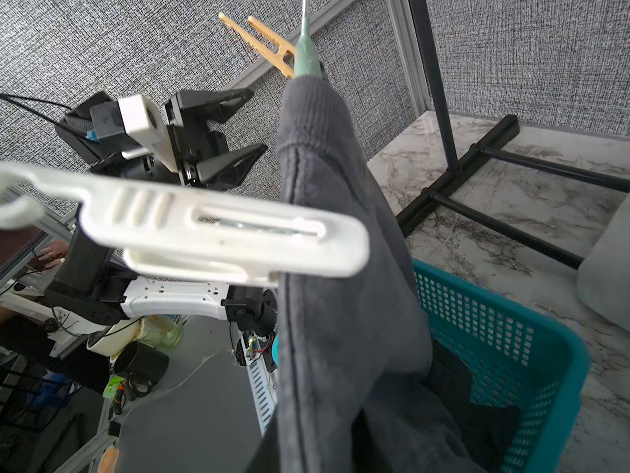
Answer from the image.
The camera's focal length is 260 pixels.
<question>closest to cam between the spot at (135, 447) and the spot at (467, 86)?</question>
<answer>The spot at (135, 447)</answer>
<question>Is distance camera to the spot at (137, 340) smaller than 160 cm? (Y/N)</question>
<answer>Y</answer>
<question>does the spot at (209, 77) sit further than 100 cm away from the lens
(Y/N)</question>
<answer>N</answer>
